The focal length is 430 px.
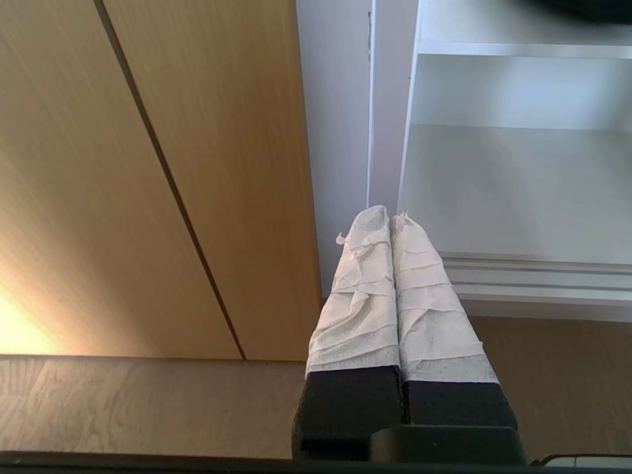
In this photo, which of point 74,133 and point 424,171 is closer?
point 74,133

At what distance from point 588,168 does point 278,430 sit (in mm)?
978

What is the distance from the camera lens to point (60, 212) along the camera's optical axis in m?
0.56

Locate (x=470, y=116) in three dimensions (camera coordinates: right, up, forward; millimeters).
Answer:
(435, 338, 1189)

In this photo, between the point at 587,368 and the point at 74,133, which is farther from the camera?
the point at 587,368

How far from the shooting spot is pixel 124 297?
693 millimetres

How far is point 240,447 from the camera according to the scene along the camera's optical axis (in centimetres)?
73.4

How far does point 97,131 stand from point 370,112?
1.012 feet

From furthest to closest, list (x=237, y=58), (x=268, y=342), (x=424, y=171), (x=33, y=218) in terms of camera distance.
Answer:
(x=424, y=171) → (x=268, y=342) → (x=33, y=218) → (x=237, y=58)

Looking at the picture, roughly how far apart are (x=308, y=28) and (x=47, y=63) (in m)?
0.25

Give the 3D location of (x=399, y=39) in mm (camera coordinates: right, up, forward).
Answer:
(93, 218, 474)

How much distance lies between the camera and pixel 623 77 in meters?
1.06

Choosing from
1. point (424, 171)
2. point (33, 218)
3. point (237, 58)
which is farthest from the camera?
point (424, 171)

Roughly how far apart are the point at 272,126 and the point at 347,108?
133 millimetres

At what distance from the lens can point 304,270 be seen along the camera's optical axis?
24.35 inches

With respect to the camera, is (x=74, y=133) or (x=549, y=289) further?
(x=549, y=289)

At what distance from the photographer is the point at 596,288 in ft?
2.73

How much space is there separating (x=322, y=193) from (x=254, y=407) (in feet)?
1.36

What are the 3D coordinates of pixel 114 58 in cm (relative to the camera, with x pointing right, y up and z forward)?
(-18.0, 16.0, 40.1)

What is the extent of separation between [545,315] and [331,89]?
2.204ft

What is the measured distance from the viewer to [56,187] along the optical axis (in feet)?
1.73

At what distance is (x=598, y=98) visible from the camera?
110.7 cm

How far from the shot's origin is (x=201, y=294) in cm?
67.7
